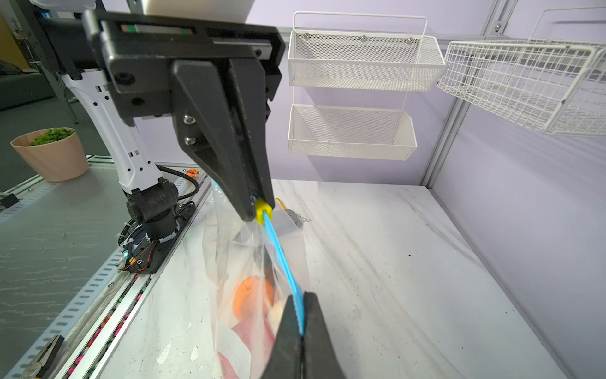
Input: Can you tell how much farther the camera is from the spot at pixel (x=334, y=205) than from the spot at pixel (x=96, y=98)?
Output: The spot at pixel (x=334, y=205) is farther by 30.4 cm.
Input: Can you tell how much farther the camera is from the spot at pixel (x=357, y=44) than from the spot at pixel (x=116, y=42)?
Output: The spot at pixel (x=357, y=44) is farther by 44.4 cm.
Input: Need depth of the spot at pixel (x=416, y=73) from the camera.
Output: I'd estimate 44.9 cm.
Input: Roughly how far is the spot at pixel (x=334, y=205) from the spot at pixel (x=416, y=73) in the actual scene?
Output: Roughly 36.3 cm.
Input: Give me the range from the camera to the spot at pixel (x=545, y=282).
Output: Around 39.2 cm.
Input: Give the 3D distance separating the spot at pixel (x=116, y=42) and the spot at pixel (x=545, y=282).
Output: Around 65.3 cm, point to point.
